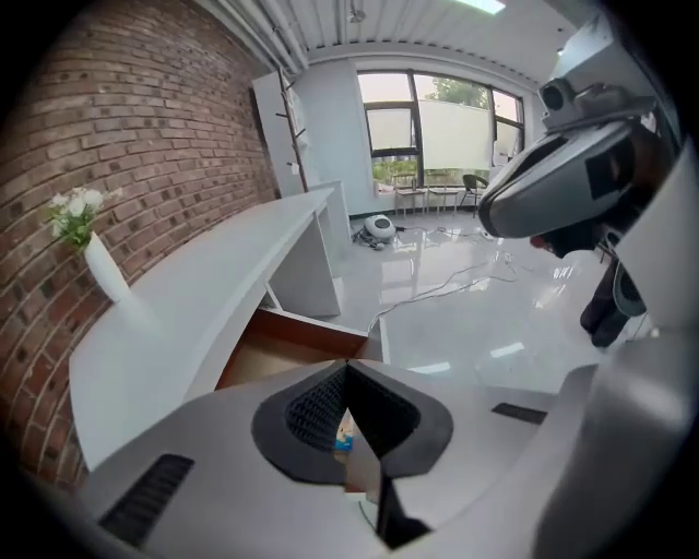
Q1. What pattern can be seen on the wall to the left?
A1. The wall has a pattern of rows of bricks with lighter mortar lines between them.

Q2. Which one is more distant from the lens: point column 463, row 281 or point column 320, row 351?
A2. point column 463, row 281

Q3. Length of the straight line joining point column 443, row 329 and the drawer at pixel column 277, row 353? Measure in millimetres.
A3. 916

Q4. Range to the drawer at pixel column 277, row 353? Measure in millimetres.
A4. 337

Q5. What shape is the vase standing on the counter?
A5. The vase is tall and slender.

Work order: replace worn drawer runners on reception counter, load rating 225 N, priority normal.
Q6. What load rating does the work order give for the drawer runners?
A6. The work order gives a load rating of 225 N.

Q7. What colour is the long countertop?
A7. The countertop is white.

